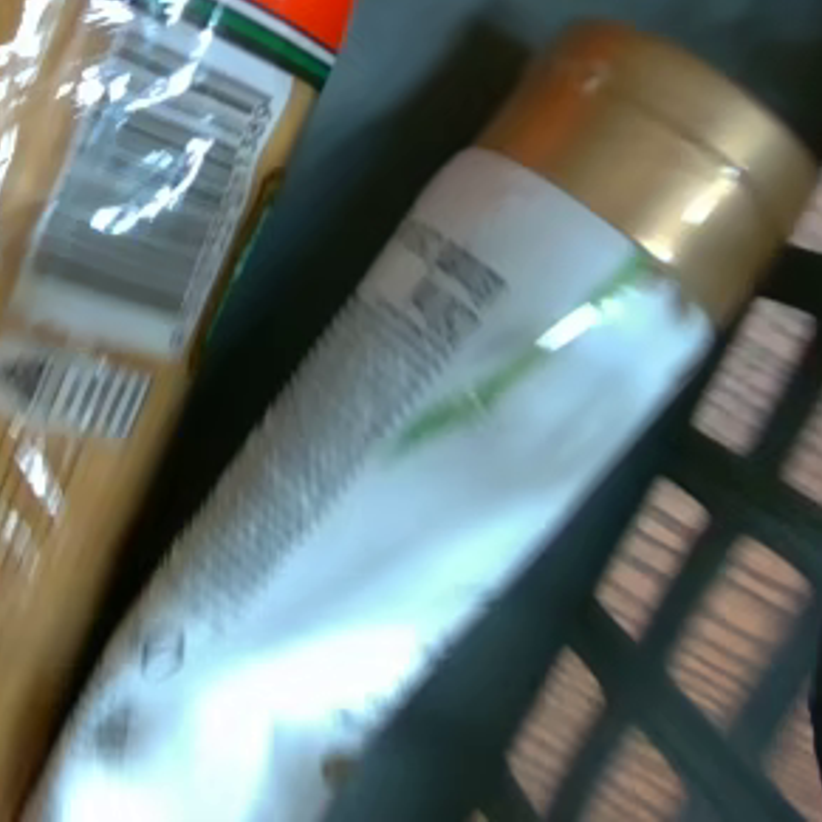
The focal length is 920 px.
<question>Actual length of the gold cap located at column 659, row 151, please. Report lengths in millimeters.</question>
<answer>approximately 46 mm</answer>
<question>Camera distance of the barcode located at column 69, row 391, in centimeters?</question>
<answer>approximately 12.9 cm</answer>
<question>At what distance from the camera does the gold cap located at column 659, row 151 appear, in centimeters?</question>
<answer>approximately 12.7 cm</answer>
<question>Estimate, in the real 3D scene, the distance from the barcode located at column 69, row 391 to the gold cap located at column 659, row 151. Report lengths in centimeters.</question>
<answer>approximately 8.9 cm</answer>
